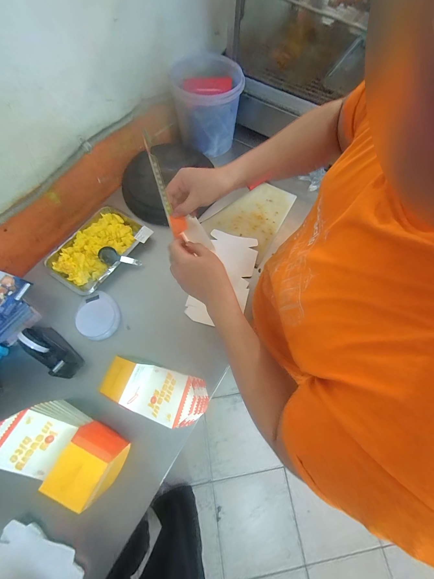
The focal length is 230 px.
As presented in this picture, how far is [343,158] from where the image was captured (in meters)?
0.293

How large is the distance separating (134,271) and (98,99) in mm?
519

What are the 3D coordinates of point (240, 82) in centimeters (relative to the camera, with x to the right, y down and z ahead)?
(7.7, -67.3, 73.5)

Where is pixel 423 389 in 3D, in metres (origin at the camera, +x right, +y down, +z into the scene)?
(0.121, 0.058, 0.132)

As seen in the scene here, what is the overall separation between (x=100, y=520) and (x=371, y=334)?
699 millimetres

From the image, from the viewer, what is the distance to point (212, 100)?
0.737 m

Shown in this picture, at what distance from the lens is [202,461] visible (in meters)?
1.231

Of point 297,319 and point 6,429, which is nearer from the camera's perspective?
point 297,319

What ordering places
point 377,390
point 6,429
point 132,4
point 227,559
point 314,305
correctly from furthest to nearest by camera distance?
point 227,559 → point 132,4 → point 6,429 → point 314,305 → point 377,390

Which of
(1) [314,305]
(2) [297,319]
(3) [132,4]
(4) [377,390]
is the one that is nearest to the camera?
(4) [377,390]

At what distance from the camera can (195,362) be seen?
803 millimetres

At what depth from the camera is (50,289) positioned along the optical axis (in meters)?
0.721

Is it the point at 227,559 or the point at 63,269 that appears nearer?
the point at 63,269

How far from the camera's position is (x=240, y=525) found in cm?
114.9

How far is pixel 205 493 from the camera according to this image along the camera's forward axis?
3.922 ft

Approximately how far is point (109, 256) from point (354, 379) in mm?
715

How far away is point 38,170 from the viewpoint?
654 mm

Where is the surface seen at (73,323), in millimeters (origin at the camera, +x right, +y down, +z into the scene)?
(-446, 105, 702)

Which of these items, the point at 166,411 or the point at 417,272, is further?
the point at 166,411

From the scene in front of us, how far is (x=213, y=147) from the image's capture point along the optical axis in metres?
0.904

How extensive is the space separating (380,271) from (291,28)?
1127 millimetres

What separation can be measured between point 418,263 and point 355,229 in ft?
0.229

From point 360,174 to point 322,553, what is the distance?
1.724 meters
